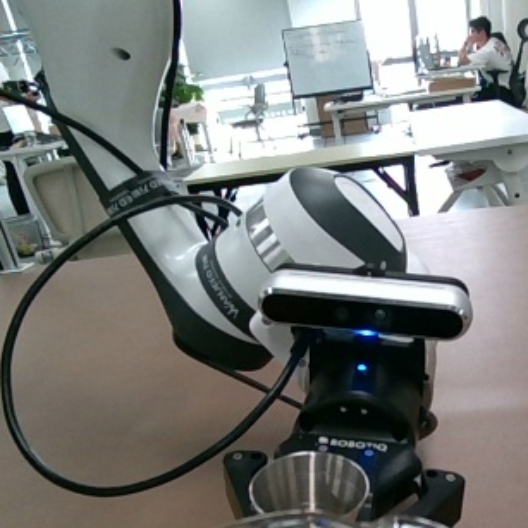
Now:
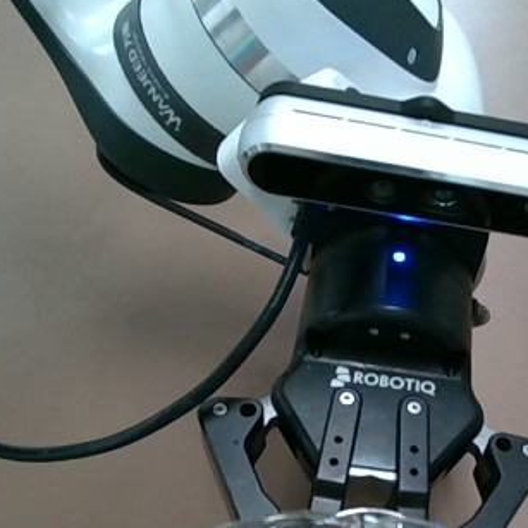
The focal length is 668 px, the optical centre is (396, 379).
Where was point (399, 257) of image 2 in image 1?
[362, 367]
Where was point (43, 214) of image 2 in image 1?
[101, 427]
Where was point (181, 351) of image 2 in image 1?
[205, 520]
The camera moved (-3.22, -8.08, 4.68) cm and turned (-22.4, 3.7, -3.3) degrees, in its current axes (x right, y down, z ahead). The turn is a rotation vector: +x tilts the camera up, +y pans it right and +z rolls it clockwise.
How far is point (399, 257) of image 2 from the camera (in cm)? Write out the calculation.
In image 1: (362, 367)
Lens distortion: small
Corrected for the turn = (362, 367) rotated by (22.4, -3.7, 3.3) degrees = (322, 85)
Shift in y = 85 - 257 = -172 px
Pixels from centre = 85 - 379 = -294 px
Depth = (focal length * move down - pixels from centre * move ahead) / shift = (668 * (-8.08) - (-294) * 4.68) / (-172) = (-5397.44 - (-1375.92)) / (-172) = -4021.52 / (-172) = 23.4 cm
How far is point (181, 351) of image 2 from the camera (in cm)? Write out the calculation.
In image 1: (205, 520)
Lens distortion: small
Corrected for the turn = (205, 520) rotated by (22.4, -3.7, 3.3) degrees = (157, 243)
Shift in y = 243 - 351 = -108 px
Pixels from centre = 243 - 379 = -136 px
Depth = (focal length * move down - pixels from centre * move ahead) / shift = (668 * (-8.08) - (-136) * 4.68) / (-108) = (-5397.44 - (-636.48)) / (-108) = -4760.96 / (-108) = 44.1 cm
